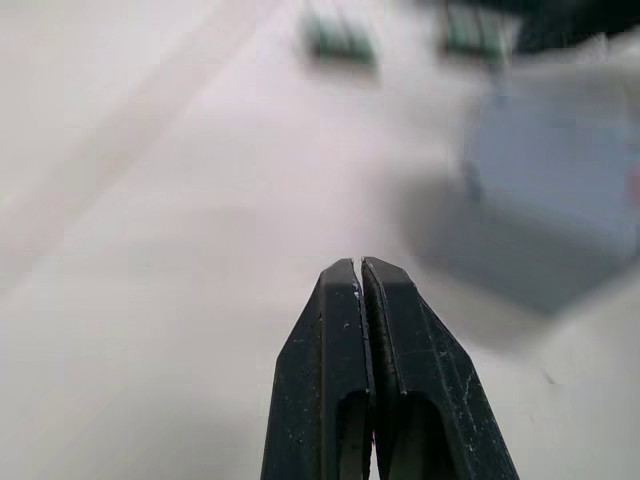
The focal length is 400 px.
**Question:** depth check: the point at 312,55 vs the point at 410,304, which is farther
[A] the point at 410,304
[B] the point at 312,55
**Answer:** [B]

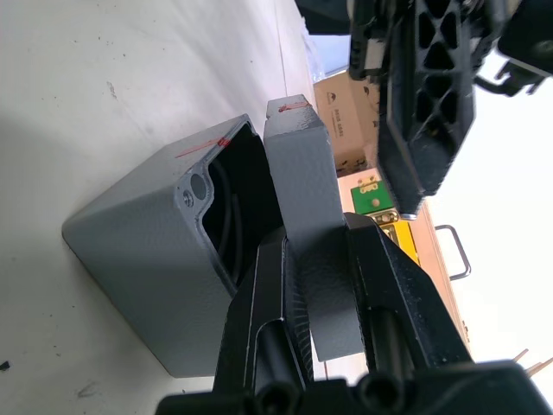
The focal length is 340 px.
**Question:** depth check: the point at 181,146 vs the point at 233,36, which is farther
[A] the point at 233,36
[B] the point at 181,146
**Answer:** [A]

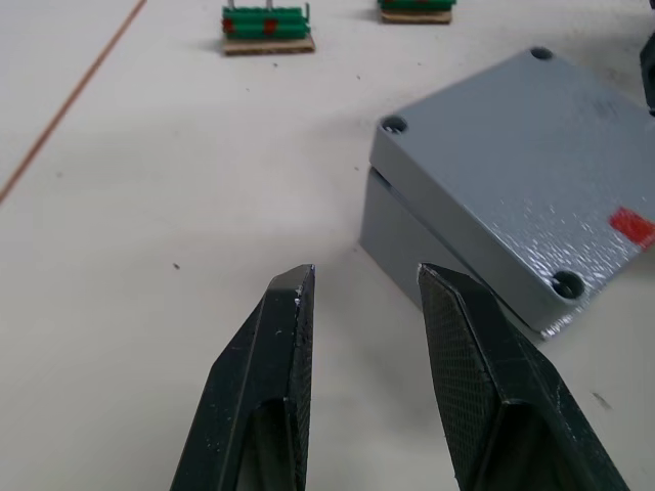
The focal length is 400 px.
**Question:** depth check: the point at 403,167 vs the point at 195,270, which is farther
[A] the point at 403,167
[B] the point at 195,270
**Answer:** [B]

